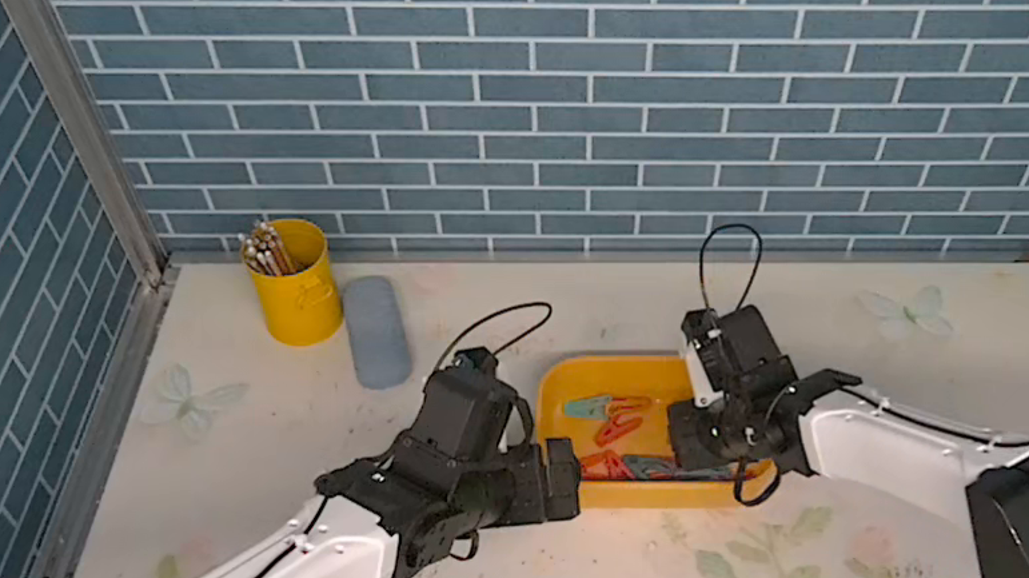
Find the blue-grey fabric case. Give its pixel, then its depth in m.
(378, 339), 1.120 m
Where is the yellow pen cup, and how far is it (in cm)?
(302, 305), 107.7 cm
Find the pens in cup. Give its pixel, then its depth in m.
(262, 250), 1.000 m
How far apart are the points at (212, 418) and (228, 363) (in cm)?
7.4
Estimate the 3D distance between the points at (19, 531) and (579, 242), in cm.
70.2
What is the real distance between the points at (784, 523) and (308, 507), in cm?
54.8
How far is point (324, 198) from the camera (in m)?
1.198
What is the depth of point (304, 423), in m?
1.083
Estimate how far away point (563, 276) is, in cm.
121.3
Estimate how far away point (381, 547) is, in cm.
59.4
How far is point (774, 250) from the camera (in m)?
1.272
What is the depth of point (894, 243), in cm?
126.9
